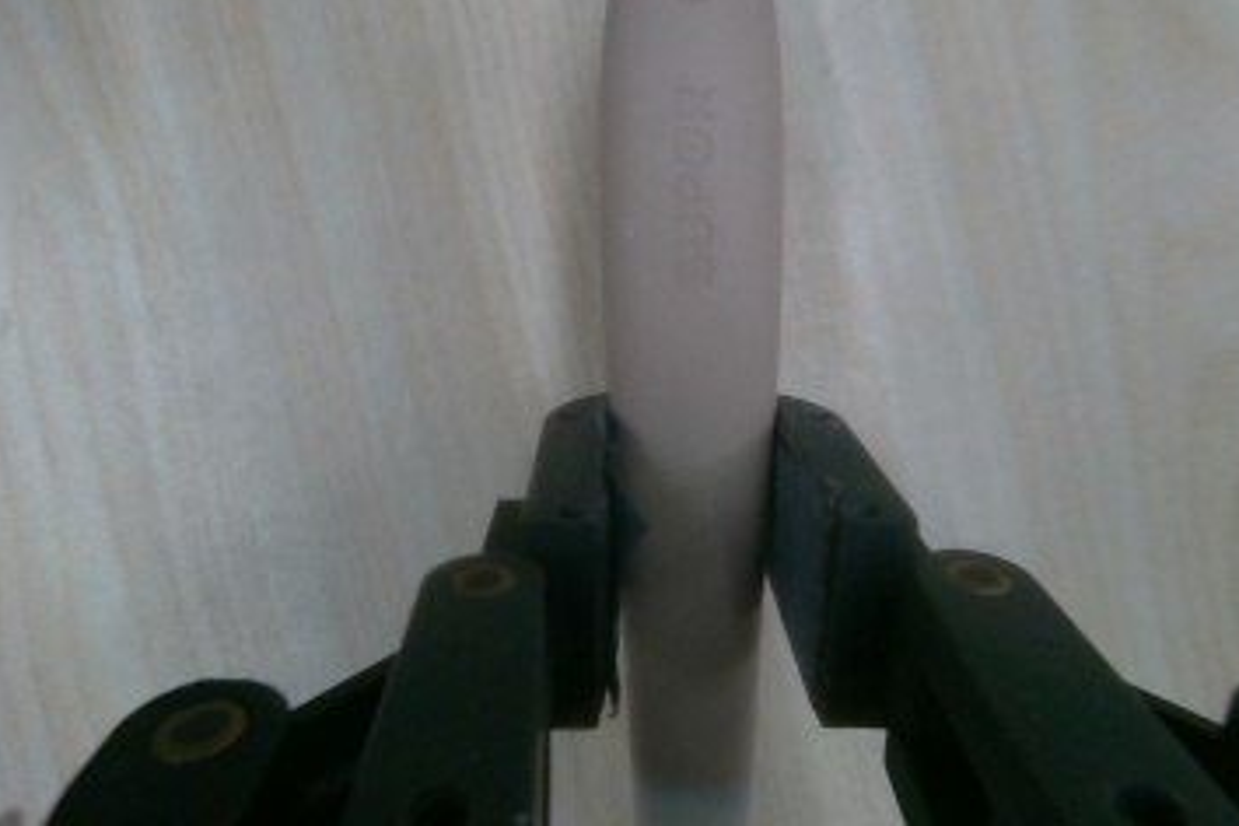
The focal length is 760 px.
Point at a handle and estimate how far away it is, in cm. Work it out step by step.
Pixel: (691, 337)
Edge pixels: (614, 406), (771, 406)
Size in pixels = 771 - 614 = 157 px
Physical size ≈ 1.9 cm
Distance from the camera = focal length × physical size / size in pixels = 760 × 1.9 / 157 = 9.2 cm
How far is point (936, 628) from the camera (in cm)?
6.5
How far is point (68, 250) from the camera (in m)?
0.12
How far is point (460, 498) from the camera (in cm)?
12.3
